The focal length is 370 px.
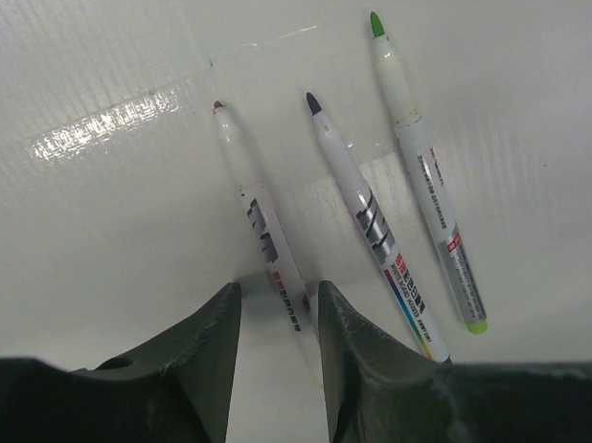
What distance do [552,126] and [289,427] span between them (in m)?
0.176

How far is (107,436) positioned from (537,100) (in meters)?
0.157

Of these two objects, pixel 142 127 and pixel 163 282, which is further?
pixel 163 282

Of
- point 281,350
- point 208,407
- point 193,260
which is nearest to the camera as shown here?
point 208,407

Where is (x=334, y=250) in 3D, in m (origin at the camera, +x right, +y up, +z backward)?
(0.015, -0.011, -0.147)

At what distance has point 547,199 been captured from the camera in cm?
14.8

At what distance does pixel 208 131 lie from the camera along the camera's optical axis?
0.412 ft

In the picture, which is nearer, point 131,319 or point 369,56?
point 369,56

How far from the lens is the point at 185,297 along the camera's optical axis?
0.149m

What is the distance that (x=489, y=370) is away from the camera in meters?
0.033

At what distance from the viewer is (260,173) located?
0.133 meters

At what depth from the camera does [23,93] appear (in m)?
0.116

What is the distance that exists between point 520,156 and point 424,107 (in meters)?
0.044

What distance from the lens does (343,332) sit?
9.2cm

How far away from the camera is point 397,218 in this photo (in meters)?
0.145

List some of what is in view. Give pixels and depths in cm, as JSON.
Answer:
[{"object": "yellow-tipped pen", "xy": [261, 223], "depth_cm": 13.8}, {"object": "blue-tipped pen", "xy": [368, 219], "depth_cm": 13.6}, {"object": "green-tipped pen", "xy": [424, 166], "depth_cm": 12.9}]

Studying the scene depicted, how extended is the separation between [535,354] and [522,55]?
141mm

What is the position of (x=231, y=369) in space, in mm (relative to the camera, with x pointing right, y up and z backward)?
(-21, -49, -121)
